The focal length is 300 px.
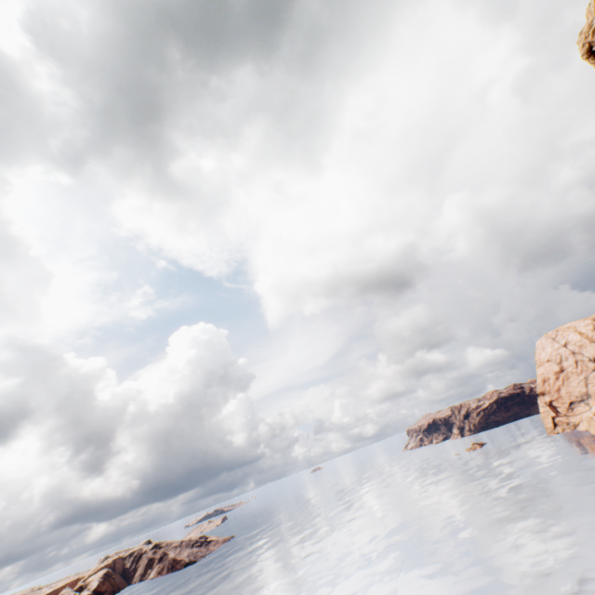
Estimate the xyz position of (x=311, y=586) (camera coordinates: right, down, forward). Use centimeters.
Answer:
(244, 4894, 5044)

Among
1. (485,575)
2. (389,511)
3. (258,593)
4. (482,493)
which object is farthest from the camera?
(389,511)

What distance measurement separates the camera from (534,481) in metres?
58.9

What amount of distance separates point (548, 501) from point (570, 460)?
22.1m

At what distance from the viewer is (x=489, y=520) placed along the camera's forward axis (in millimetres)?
49562

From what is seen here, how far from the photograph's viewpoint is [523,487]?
57.6 m

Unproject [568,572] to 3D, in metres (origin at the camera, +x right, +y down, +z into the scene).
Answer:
(28.14, 28.53, 30.89)

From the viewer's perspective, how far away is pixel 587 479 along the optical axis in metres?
50.7

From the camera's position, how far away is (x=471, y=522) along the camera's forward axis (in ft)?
168

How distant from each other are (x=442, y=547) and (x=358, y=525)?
33.5 metres

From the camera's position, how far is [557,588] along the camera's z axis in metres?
29.3

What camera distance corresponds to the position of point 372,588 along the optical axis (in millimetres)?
42469

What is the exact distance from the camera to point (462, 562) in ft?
131

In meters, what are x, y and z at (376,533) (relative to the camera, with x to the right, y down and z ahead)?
(16.86, 50.58, 63.84)

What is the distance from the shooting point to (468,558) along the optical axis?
4053cm

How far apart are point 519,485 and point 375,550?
104ft

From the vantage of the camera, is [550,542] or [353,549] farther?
[353,549]

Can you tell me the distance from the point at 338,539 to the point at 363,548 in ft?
44.3

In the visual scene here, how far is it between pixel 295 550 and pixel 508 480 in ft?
172

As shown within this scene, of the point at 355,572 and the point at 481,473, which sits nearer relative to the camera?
the point at 355,572

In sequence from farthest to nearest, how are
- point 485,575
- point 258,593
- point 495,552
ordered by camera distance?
1. point 258,593
2. point 495,552
3. point 485,575

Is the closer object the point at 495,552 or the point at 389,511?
the point at 495,552

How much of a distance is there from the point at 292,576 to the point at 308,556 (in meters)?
9.14
